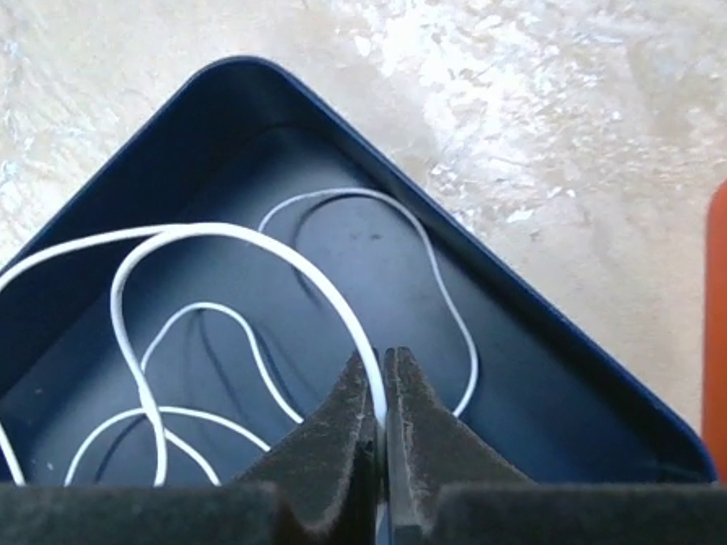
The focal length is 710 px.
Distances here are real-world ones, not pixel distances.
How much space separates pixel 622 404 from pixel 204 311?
0.14 m

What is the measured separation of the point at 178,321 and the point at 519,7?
167 millimetres

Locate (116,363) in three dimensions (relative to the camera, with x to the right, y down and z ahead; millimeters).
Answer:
(-86, 32, 250)

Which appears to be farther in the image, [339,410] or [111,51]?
[111,51]

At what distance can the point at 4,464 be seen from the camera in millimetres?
247

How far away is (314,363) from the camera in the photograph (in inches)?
9.49

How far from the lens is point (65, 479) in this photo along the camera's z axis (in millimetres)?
245

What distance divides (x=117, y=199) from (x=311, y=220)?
66 millimetres

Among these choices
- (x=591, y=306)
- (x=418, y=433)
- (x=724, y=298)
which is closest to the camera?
(x=418, y=433)

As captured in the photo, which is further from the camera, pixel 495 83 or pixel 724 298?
pixel 495 83

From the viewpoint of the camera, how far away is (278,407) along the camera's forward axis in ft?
0.79

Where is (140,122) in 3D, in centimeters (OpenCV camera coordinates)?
(-8.3, -5.6, 26.8)

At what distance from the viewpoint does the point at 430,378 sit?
235 mm

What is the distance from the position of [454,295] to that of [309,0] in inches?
4.89

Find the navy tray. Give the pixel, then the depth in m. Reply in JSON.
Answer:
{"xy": [225, 82], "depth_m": 0.209}

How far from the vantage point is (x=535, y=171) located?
24.5 centimetres

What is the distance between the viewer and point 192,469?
24.0cm

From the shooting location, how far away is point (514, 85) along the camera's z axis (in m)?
0.25

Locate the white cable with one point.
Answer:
[176, 235]
